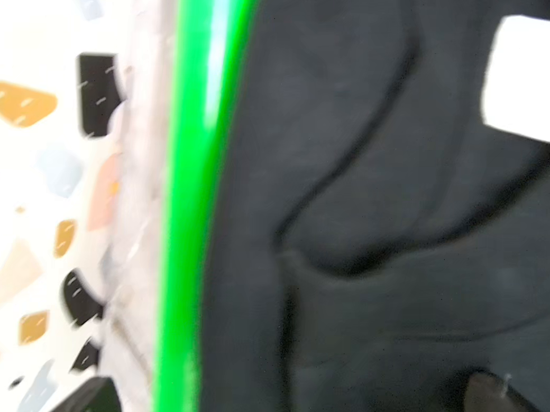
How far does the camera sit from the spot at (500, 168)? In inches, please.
3.6 inches

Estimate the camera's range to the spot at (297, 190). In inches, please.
4.0 inches

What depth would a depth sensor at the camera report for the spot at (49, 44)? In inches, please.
8.8 inches

